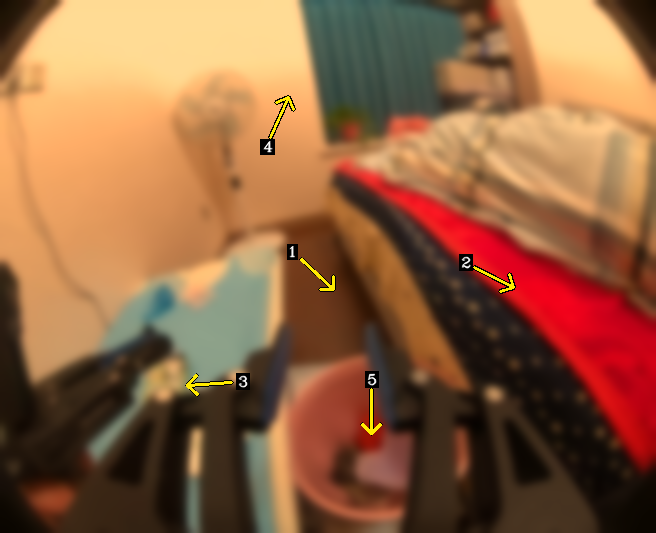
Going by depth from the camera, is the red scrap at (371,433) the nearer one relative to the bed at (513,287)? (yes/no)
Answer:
No
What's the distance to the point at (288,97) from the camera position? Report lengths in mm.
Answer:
1278 millimetres
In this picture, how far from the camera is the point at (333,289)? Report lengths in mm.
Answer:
1096 millimetres
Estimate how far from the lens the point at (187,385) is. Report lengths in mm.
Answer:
317 millimetres
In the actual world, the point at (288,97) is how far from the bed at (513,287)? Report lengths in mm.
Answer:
1576 millimetres
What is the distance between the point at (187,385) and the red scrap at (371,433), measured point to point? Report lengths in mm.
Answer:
343 millimetres
